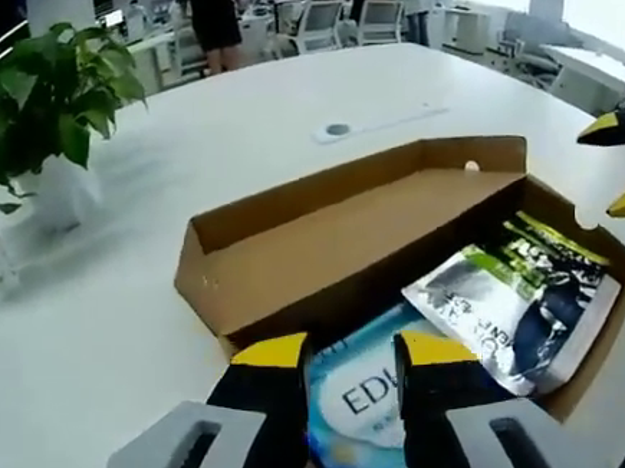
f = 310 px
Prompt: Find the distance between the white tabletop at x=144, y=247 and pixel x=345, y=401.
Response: 0.296m.

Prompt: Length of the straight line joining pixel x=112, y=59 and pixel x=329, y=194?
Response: 0.401m.

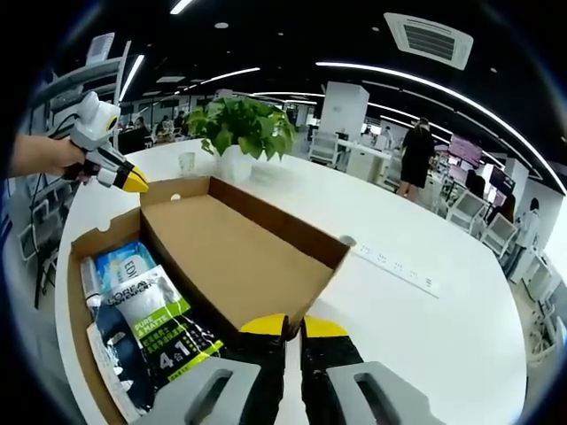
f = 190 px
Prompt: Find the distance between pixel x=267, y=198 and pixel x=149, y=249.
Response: 0.356m.

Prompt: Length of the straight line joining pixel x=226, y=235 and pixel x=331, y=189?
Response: 0.531m.

